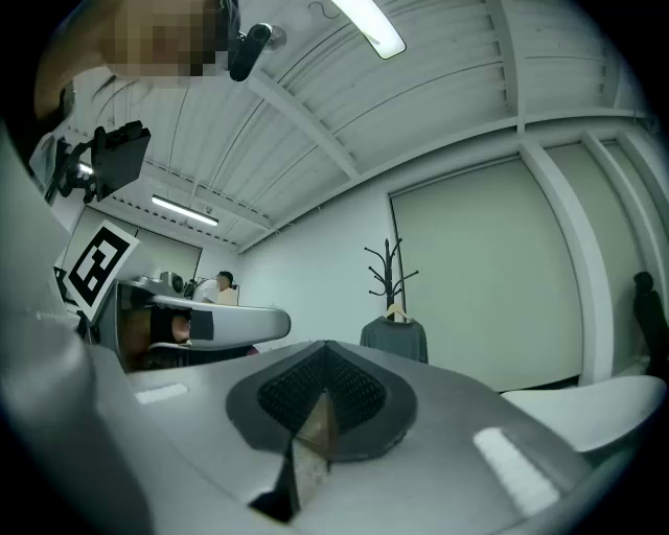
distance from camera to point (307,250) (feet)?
7.6ft.
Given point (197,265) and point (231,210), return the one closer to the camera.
Point (231,210).
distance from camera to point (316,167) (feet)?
6.1ft.
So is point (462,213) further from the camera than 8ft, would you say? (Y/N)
N.
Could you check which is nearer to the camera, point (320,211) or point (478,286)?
Point (478,286).
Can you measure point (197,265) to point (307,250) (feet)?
10.8ft.
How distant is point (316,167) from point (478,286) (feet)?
7.1ft.
